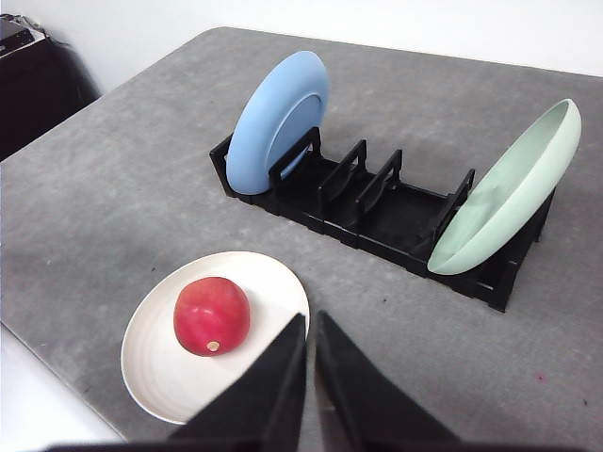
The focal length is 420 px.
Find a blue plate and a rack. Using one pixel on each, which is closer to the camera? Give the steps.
Blue plate: at (287, 104), depth ≈ 48.1 cm
Rack: at (382, 216), depth ≈ 54.4 cm
Comparison: 48.1 < 54.4
Closer to the camera: blue plate
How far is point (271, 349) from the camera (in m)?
0.100
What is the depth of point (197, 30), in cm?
113.4
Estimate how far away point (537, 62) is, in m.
0.723
